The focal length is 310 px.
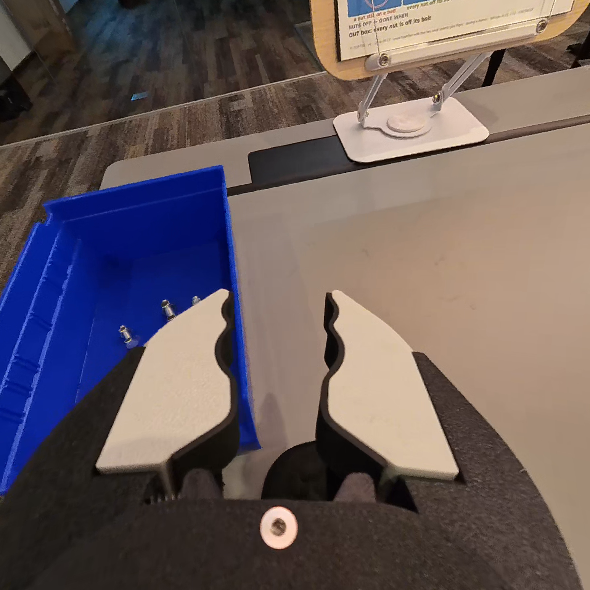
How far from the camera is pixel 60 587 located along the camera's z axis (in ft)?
0.127

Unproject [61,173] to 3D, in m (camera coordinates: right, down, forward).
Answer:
(-1.609, -0.826, 2.097)

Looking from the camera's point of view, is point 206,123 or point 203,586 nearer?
point 203,586

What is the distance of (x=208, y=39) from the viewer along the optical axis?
3465mm

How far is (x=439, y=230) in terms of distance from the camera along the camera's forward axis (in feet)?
1.341

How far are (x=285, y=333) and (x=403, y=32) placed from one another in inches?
15.06

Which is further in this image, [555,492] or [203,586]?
[555,492]

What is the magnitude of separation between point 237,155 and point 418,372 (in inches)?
22.44

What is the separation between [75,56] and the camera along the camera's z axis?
373.3cm

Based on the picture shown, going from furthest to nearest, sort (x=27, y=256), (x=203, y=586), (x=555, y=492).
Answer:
(x=27, y=256)
(x=555, y=492)
(x=203, y=586)

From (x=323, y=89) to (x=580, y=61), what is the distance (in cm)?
207.5

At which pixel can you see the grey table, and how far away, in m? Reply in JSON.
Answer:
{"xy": [471, 283], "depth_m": 0.356}

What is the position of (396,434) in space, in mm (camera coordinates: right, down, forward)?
(23, 31, 68)

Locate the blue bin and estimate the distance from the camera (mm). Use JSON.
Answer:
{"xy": [35, 322], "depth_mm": 286}

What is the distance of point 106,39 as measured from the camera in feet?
13.059

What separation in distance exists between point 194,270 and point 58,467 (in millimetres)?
361

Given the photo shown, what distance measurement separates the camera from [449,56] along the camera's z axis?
41.8 centimetres

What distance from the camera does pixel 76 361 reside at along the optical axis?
321 millimetres

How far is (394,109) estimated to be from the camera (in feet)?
1.945
